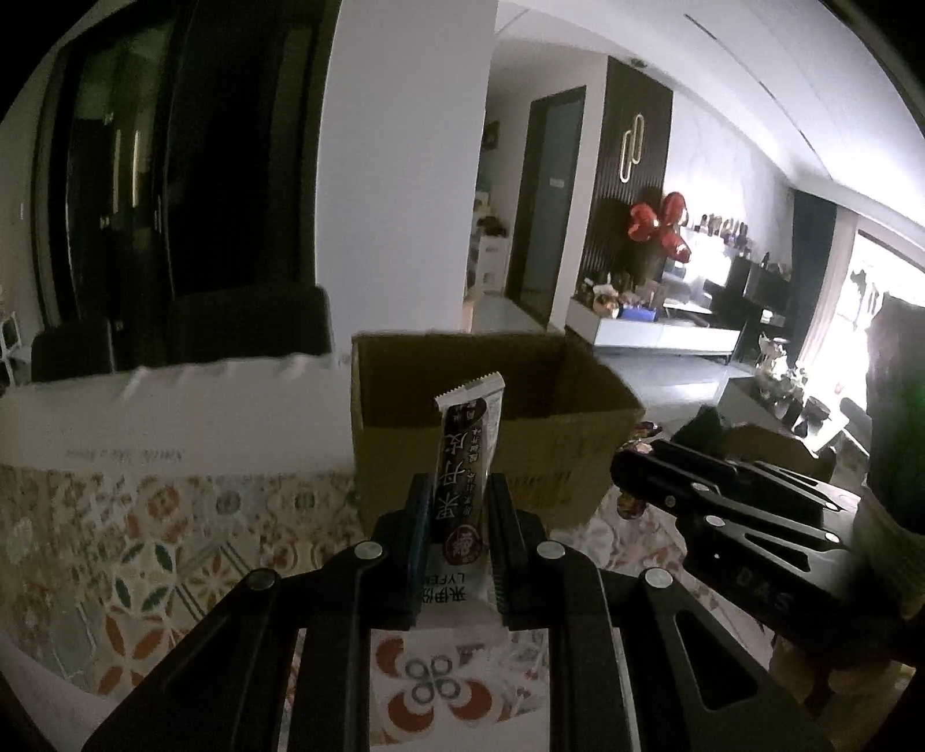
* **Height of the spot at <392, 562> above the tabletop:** 21.1 centimetres
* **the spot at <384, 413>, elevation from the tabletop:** 6.4 centimetres
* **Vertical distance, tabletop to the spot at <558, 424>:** 14.8 centimetres
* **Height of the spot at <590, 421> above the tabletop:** 14.8 centimetres
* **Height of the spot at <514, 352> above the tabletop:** 13.4 centimetres
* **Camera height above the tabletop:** 28.9 centimetres
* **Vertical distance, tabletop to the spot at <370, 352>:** 13.7 centimetres
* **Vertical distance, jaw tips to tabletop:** 19.1 centimetres
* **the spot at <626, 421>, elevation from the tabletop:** 14.4 centimetres
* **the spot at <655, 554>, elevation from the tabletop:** 0.0 centimetres
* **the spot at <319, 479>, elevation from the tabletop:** 0.0 centimetres
